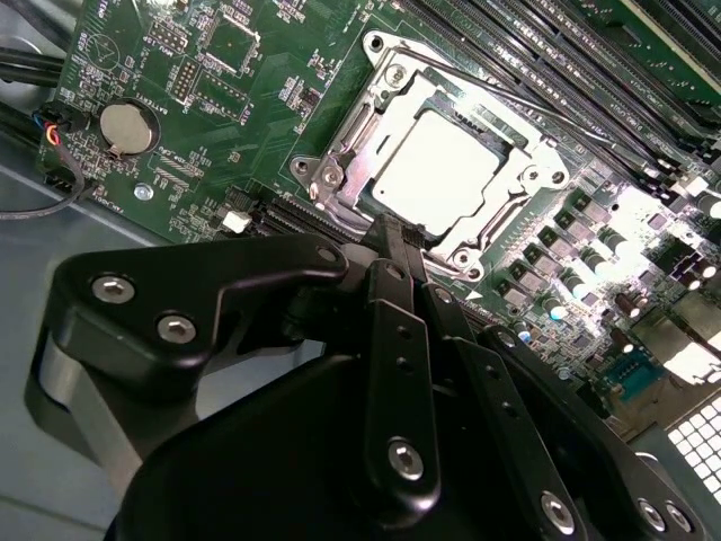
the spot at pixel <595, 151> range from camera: 7.1 inches
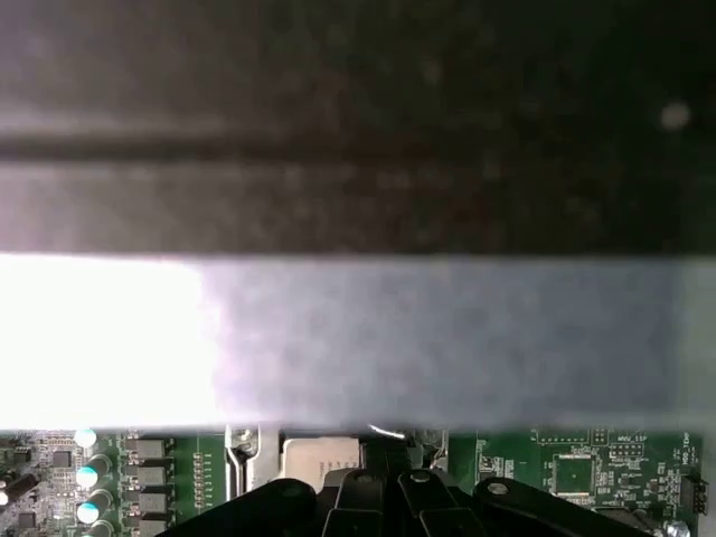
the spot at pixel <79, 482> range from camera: 6.3 inches
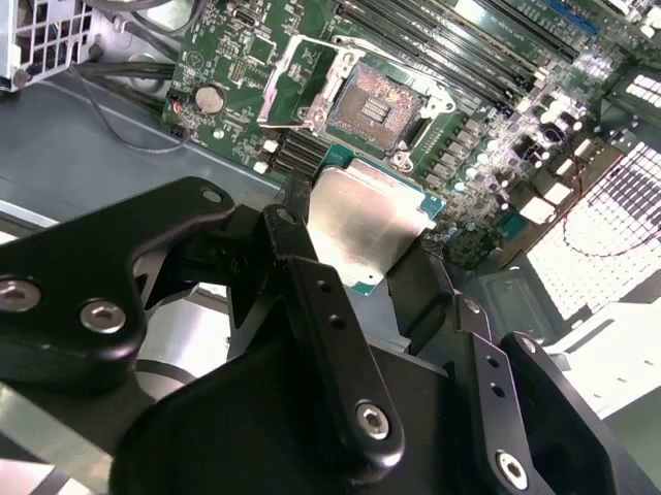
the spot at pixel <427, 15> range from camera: 10.5 inches
